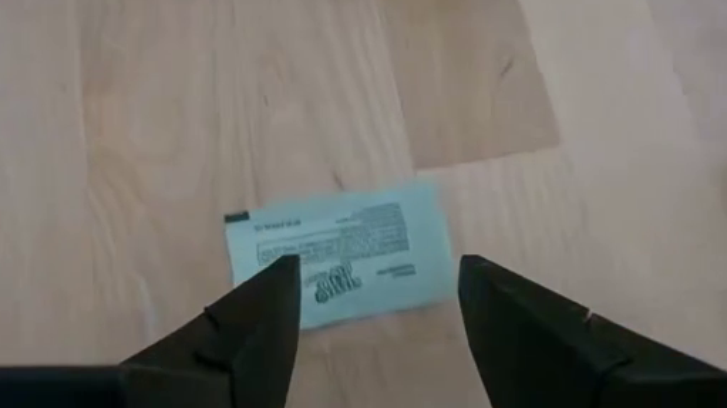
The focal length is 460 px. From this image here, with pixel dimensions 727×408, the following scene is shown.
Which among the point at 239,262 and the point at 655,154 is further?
the point at 655,154

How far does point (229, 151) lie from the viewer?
0.431ft

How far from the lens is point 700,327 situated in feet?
0.453

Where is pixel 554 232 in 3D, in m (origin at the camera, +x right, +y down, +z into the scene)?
(0.056, 0.008, 0.139)

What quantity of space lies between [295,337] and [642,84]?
137 mm

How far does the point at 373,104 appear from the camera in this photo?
14.1 cm

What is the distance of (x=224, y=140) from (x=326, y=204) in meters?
0.036

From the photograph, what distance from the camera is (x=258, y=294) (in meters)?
0.081

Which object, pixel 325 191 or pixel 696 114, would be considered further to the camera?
pixel 696 114

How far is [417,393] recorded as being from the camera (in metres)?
0.124

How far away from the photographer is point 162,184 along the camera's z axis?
0.127 metres

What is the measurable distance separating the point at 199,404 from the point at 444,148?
108mm

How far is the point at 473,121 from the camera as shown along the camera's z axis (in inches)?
5.65

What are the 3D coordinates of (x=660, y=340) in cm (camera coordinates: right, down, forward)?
(8.4, 3.9, 13.6)

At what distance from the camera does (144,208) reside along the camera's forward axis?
0.125m

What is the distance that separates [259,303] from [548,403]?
48 millimetres

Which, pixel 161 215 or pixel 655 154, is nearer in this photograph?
pixel 161 215

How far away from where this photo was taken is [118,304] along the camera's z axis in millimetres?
118

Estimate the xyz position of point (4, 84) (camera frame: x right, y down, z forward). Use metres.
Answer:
(-0.106, -0.035, 0.127)

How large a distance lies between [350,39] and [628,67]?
0.092m

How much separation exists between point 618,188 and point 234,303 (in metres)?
0.122
